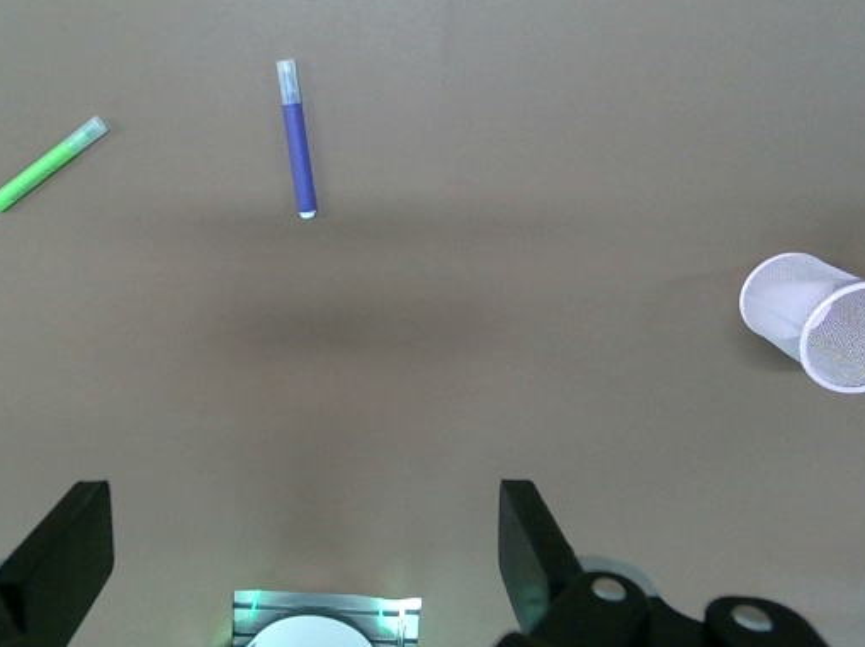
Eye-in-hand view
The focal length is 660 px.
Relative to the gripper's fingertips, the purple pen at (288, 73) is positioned 3.9 centimeters to the left, 16.9 centimeters up and 38.4 centimeters forward.
